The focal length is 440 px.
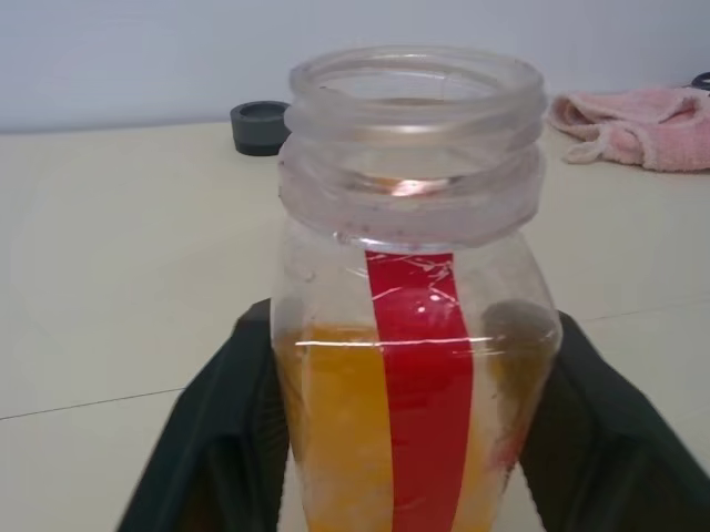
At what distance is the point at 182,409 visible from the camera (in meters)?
0.062

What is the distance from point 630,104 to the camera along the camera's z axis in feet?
1.533

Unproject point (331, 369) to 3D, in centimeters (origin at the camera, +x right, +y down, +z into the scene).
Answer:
(-0.4, 1.4, 6.1)

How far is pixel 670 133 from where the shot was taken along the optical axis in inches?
15.78

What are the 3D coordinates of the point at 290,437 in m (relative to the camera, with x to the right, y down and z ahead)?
(-0.011, 0.028, 0.072)

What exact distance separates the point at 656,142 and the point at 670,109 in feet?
0.242

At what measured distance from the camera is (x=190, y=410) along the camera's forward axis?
0.061 metres

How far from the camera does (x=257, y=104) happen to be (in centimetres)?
41.3

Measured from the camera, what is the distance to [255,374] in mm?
64

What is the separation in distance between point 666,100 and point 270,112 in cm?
41.2

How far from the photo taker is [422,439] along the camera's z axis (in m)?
0.064

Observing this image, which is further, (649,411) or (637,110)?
(637,110)

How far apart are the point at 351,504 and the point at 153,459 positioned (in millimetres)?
33

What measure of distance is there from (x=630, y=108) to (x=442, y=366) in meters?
0.523

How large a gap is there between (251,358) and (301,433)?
0.047ft

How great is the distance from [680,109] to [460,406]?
1.685ft

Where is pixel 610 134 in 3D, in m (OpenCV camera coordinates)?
(0.242, -0.127, 0.413)

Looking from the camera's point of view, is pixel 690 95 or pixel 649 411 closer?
pixel 649 411

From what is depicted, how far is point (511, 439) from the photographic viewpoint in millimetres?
67

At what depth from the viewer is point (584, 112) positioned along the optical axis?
0.450 m
